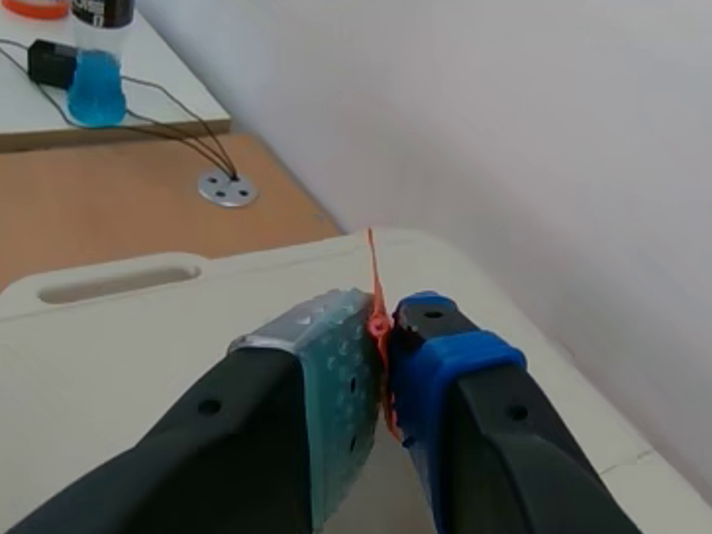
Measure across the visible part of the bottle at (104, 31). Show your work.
True span ~ 5.7 cm
Edge pixels: (77, 30), (126, 32)
Span in the image = sqrt((126 - 77)**2 + (32 - 30)**2) = 49 px
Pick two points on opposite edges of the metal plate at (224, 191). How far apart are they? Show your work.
True span ~ 7.5 cm
Edge pixels: (198, 182), (257, 197)
Span in the image = sqrt((257 - 198)**2 + (197 - 182)**2) = 61 px
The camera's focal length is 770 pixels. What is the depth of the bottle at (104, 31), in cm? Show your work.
Distance = focal length * true span / span in the image = 770 * 5.7 / 49 = 89.6 cm
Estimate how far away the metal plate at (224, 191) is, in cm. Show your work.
Distance = focal length * true span / span in the image = 770 * 7.5 / 61 = 94.7 cm
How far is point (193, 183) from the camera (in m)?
0.971
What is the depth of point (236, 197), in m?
0.978
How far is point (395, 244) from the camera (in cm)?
62.4
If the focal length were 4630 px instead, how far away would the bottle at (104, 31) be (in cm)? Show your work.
Distance = focal length * true span / span in the image = 4630 * 5.7 / 49 = 538.6 cm
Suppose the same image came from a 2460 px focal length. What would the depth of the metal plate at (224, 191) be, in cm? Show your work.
Distance = focal length * true span / span in the image = 2460 * 7.5 / 61 = 302.5 cm
